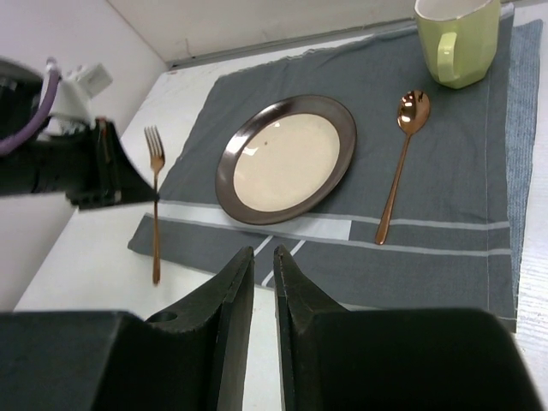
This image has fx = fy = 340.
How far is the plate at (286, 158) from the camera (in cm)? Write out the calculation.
Physical size ≈ 22.2 cm
Opposite edges: (229, 215), (341, 103)
Size in the image = √((341 - 229)² + (215 - 103)²) = 158 px
Depth = focal length · physical size / size in the image = 340 · 22.2 / 158 = 47.8 cm
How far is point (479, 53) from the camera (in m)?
0.372
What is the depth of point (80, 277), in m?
0.625
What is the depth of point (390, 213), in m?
0.386
